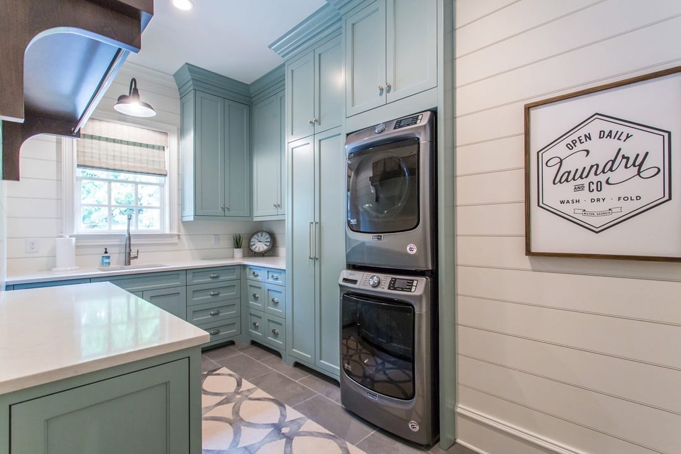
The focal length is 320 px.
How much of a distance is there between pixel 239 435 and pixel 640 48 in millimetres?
2750

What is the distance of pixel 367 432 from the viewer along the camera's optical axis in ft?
6.36

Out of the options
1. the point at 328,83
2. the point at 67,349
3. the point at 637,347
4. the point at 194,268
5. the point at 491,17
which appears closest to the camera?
the point at 67,349

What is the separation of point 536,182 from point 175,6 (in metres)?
2.73

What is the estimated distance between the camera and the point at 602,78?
138 centimetres

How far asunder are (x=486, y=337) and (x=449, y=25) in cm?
175

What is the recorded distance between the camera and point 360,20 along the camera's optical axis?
2.15m

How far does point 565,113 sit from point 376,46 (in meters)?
1.17

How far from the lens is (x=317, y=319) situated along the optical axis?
2584 mm

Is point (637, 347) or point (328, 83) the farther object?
point (328, 83)

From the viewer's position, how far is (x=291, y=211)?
2.81m

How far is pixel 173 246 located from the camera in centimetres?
358

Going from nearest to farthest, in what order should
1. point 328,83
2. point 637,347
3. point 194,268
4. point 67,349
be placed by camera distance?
point 67,349
point 637,347
point 328,83
point 194,268

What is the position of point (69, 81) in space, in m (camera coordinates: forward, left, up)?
(1.01, 0.85, 0.46)

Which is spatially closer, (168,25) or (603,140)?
(603,140)

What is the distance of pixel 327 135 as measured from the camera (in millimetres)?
2506

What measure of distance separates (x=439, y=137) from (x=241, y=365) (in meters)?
2.55

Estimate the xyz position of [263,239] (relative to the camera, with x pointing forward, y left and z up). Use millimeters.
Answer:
(4027, 968, -155)

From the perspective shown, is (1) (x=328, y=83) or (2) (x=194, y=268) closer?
(1) (x=328, y=83)

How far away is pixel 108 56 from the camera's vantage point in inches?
32.7

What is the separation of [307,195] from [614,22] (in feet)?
6.64

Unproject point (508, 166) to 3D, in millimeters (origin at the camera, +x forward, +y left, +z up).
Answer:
(1655, -868, 313)

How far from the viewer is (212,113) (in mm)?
3541
